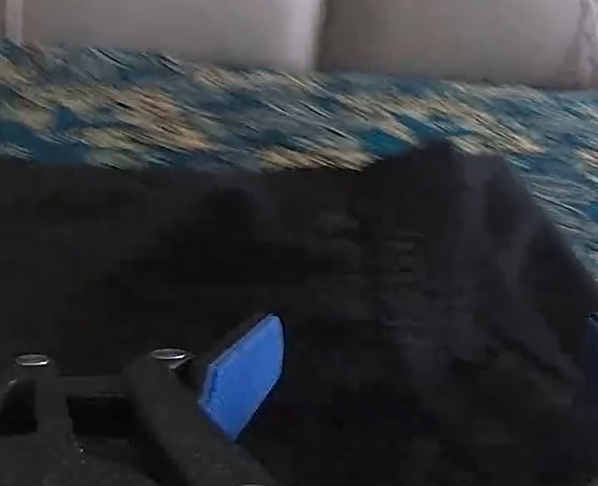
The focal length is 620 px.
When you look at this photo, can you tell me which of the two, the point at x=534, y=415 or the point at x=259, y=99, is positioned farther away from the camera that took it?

the point at x=259, y=99

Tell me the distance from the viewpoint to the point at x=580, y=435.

20.1 centimeters

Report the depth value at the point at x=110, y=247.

23.6 centimeters

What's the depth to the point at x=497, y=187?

31.6 centimeters

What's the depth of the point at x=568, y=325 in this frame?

23.6 centimeters

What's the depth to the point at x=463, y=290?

24.1 centimeters

